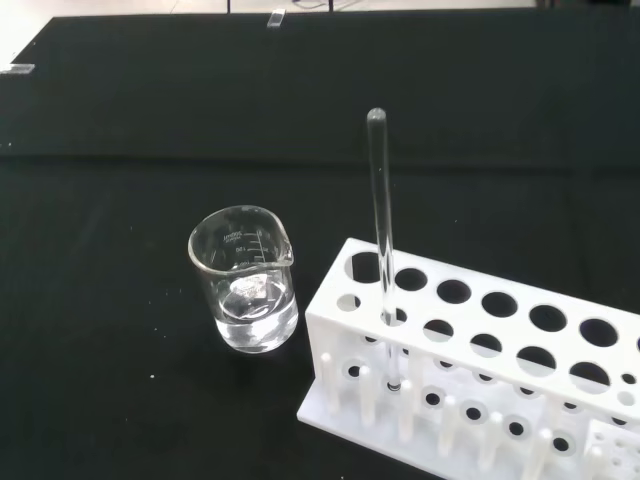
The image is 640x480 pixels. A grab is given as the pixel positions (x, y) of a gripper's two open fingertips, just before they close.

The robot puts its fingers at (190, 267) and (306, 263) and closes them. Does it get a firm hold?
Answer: Yes

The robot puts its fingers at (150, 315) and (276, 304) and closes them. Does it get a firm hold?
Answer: No

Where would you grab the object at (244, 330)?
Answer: [[183, 282], [303, 250]]

